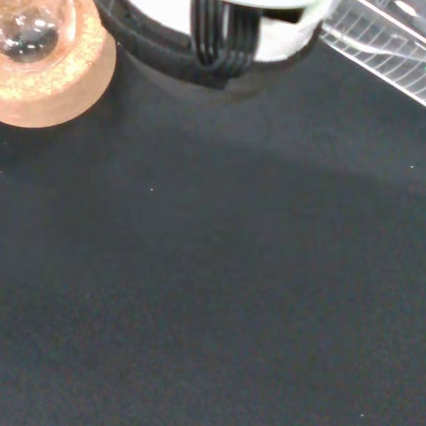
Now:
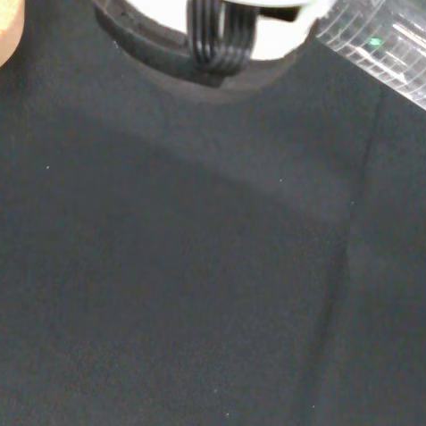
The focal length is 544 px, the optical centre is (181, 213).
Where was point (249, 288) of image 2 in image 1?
[390, 296]
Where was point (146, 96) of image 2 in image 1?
[244, 102]
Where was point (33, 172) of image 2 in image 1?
[138, 197]
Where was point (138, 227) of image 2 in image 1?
[252, 240]
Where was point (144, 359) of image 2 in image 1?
[275, 384]
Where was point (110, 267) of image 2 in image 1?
[226, 286]
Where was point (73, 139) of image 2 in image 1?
[174, 158]
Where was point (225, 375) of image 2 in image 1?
[374, 398]
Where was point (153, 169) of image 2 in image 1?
[260, 177]
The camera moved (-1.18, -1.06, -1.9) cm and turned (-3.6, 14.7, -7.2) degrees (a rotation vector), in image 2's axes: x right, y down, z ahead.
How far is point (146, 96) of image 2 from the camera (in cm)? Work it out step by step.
In image 1: (244, 102)
Lens distortion: small
Without the rotation = (244, 102) rotated by (3.6, -14.7, 7.2) degrees = (120, 66)
Parallax in y = 66 − 96 = -30 px
Pixels from centre = 66 − 213 = -147 px
Depth = (focal length × move down − pixels from centre × move ahead) / parallax = (544 × (-1.06) − (-147) × (-1.9)) / (-30) = (-576.64 − 279.3) / (-30) = -855.94 / (-30) = 28.5 cm
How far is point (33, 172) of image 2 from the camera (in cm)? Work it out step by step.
In image 1: (138, 197)
Lens distortion: small
Without the rotation = (138, 197) rotated by (3.6, -14.7, 7.2) degrees = (-4, 146)
Parallax in x = -4 − 33 = -37 px
Pixels from centre = -4 − 181 = -185 px
Depth = (focal length × move right − pixels from centre × move ahead) / parallax = (544 × (-1.18) − (-185) × (-1.9)) / (-37) = (-641.92 − 351.5) / (-37) = -993.42 / (-37) = 26.8 cm
